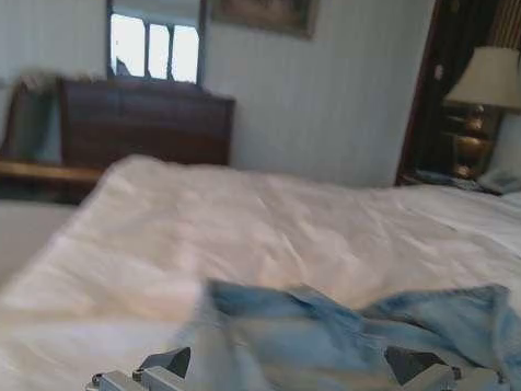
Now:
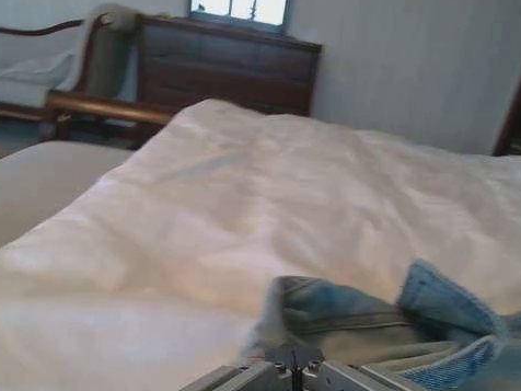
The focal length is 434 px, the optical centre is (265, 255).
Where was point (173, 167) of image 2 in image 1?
[114, 223]
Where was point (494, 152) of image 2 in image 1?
[393, 181]
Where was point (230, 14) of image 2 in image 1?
[148, 74]
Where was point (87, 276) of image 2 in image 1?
[68, 308]
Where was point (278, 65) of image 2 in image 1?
[196, 117]
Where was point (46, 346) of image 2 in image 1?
[56, 349]
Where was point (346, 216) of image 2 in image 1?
[252, 251]
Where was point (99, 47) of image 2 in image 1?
[21, 109]
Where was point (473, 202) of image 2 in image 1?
[354, 230]
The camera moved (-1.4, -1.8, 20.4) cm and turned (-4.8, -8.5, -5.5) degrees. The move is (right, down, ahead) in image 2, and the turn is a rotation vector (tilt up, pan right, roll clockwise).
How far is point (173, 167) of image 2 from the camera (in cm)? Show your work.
Same point in image 1: (114, 223)
Lens distortion: small
Without the rotation = (114, 223) rotated by (4.8, 8.5, 5.5) degrees = (187, 177)
Parallax in x = 187 - 173 = 14 px
Pixels from centre = 187 - 265 = -78 px
Depth = (focal length * move right - pixels from centre * move ahead) / parallax = (434 * (-1.4) - (-78) * 20.4) / 14 = (-607.6 - (-1591.2)) / 14 = 983.6 / 14 = 70.3 cm
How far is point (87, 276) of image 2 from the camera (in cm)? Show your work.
Same point in image 1: (68, 308)
Lens distortion: small
Without the rotation = (68, 308) rotated by (4.8, 8.5, 5.5) degrees = (140, 255)
Parallax in x = 140 - 87 = 53 px
Pixels from centre = 140 - 265 = -125 px
Depth = (focal length * move right - pixels from centre * move ahead) / parallax = (434 * (-1.4) - (-125) * 20.4) / 53 = (-607.6 - (-2550)) / 53 = 1942.4 / 53 = 36.6 cm
